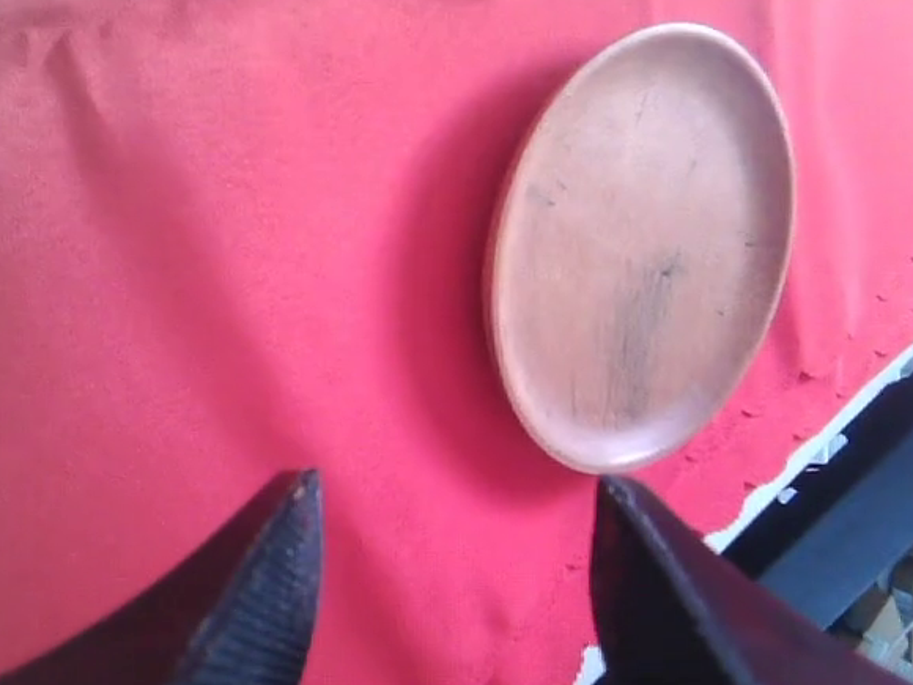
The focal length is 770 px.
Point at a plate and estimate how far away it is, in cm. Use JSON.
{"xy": [646, 240], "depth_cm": 27.0}
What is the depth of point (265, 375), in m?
0.20
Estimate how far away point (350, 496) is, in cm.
22.4
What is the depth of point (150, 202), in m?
0.17
